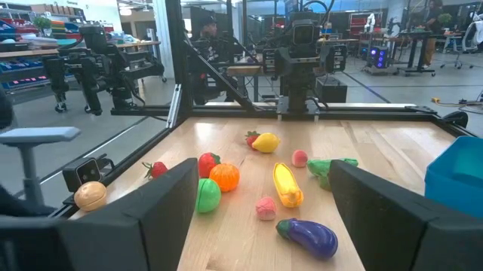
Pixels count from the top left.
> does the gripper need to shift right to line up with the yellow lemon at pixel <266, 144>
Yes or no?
yes
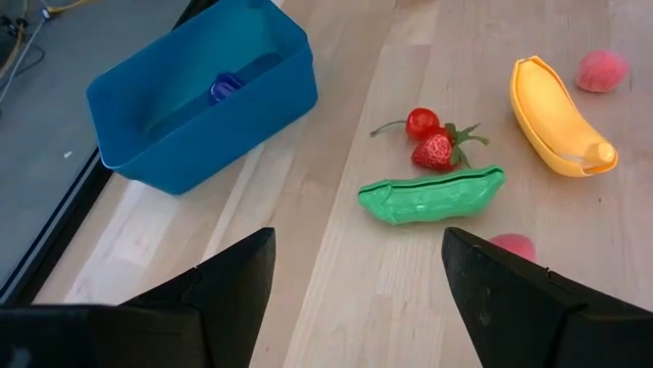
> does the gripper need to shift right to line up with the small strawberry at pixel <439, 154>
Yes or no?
yes
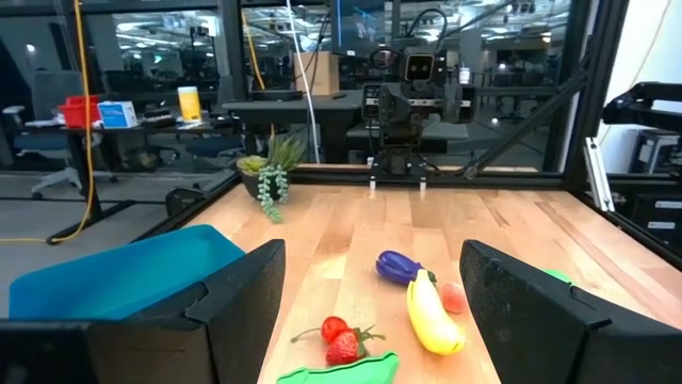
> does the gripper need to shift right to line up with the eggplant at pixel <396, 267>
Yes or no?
yes
